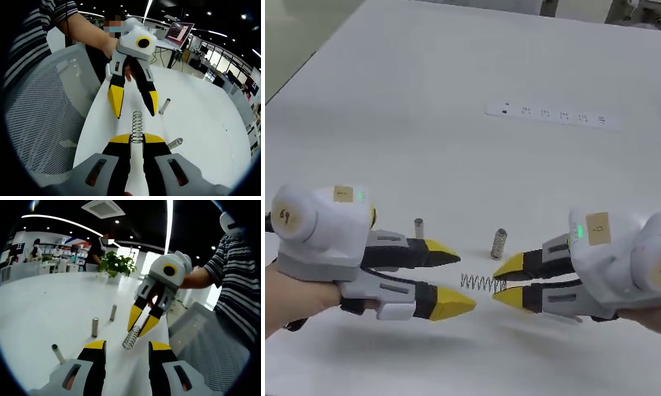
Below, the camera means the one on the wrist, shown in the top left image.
> What's the distance between the open laptop at (179, 32) and the surface at (61, 118) in millimeters? Reply in plain English.
The vector from the open laptop at (179, 32) to the surface at (61, 118) has a length of 822 mm.
> Has the open laptop at (179, 32) got more than 250 mm of space between it and the camera? True or false?
true
> What's the distance from my viewpoint to the surface at (61, 110) in millimeters? Reply in plain English.
From where the picture was taken, the surface at (61, 110) is about 150 mm away.
> What's the spatial distance between the surface at (81, 119) and the surface at (67, 54) in millimeters? Reply in plain English.
The surface at (67, 54) lies at a distance from the surface at (81, 119) of about 186 mm.
> How far is the surface at (61, 118) from me, looking through this camera in millimeters? Reply in plain English.
In camera coordinates, the surface at (61, 118) has a depth of 146 mm.
> Which one is closer to the lens, the surface at (61, 118) or the surface at (81, 119), in this image? Reply in plain English.
Of the surface at (61, 118) and the surface at (81, 119), the lower depth value goes to the surface at (61, 118).
> Straight-line distance, the surface at (61, 110) to the surface at (177, 81) in millimeters? Reply in plain English.
Measured in 3D, the distance from the surface at (61, 110) to the surface at (177, 81) is 518 mm.
> From this vantage point, how far off is the surface at (90, 101) in millimeters? Reply in plain English.
From the lens, the surface at (90, 101) is about 256 mm away.
